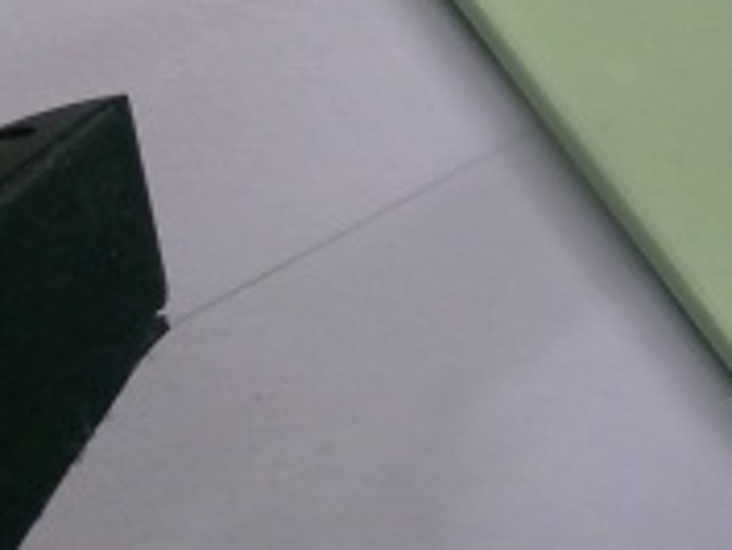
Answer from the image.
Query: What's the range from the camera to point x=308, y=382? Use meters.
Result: Somewhere near 0.179 m.
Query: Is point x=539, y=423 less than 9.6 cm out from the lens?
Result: Nope
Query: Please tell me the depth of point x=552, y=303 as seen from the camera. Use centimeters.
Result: Somewhere near 19.0 cm.
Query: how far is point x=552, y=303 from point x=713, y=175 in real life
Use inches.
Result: Roughly 2.1 in.
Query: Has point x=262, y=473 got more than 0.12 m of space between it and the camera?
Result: Yep
